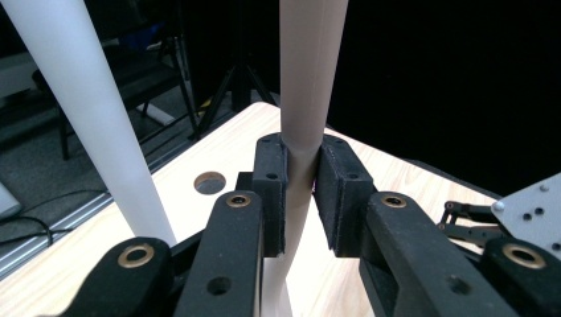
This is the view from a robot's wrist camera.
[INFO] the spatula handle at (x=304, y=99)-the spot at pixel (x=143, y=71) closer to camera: The spatula handle at (x=304, y=99).
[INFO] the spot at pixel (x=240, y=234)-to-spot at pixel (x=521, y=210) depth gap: 13 centimeters.
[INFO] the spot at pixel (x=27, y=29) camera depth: 8 centimeters.
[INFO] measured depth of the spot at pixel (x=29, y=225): 108 centimeters.
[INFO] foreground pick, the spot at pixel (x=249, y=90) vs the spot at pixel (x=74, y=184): The spot at pixel (x=74, y=184).
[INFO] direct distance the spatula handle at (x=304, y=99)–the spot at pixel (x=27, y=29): 8 centimeters.
